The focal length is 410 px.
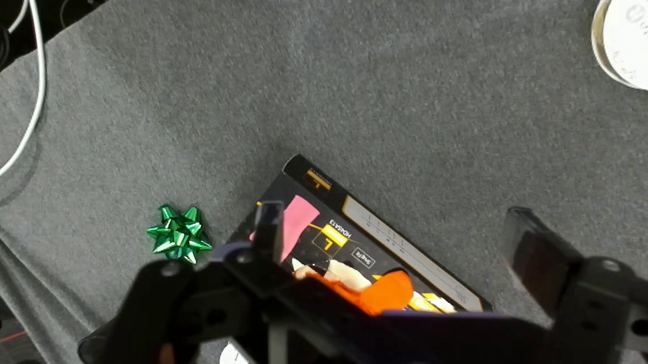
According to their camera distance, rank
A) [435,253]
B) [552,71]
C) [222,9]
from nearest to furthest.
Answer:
[552,71] → [222,9] → [435,253]

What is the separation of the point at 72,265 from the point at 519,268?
0.511 m

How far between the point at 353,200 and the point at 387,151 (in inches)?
2.19

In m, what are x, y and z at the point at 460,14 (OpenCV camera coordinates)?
(0.110, -0.135, 0.332)

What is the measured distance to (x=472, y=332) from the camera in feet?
0.302

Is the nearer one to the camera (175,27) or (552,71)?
(552,71)

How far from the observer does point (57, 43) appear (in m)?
0.410

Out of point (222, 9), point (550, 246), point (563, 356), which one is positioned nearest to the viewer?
point (563, 356)

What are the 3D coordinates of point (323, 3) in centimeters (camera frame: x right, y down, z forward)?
(-0.1, -15.2, 34.9)

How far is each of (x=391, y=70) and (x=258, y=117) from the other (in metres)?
0.131

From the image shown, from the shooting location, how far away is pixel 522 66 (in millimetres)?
336

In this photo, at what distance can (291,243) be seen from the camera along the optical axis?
360mm

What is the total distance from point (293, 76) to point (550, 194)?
0.250 m

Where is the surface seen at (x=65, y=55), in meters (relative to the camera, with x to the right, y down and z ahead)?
(-0.259, -0.127, 0.412)

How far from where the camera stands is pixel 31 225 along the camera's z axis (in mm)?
488

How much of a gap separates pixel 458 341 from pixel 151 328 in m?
0.065

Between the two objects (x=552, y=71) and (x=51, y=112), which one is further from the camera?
(x=51, y=112)

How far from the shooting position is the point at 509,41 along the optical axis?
332mm

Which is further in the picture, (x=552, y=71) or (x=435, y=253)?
(x=435, y=253)

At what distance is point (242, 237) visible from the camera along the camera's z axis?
36.9 centimetres

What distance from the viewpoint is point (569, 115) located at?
1.118ft

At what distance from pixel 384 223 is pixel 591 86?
205 mm

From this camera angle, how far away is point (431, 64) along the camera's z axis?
13.71 inches
